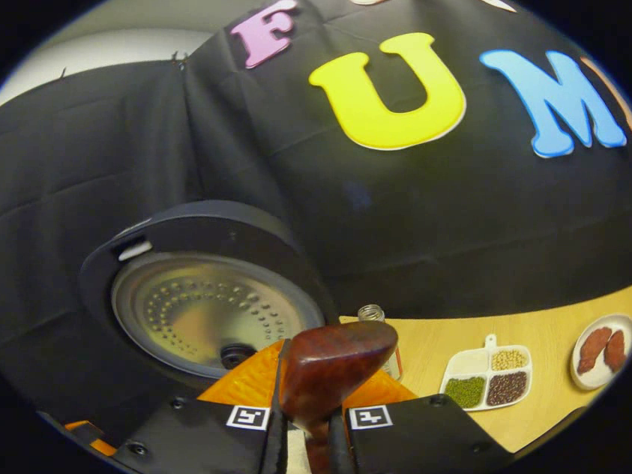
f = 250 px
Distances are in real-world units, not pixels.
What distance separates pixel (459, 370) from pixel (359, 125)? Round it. 0.58 m
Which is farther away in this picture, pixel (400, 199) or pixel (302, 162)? pixel (302, 162)
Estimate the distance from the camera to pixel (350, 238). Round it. 0.57 m
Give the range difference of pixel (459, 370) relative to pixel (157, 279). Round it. 0.15 m
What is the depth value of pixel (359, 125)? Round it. 0.46 m
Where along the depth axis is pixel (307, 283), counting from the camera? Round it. 0.16 m
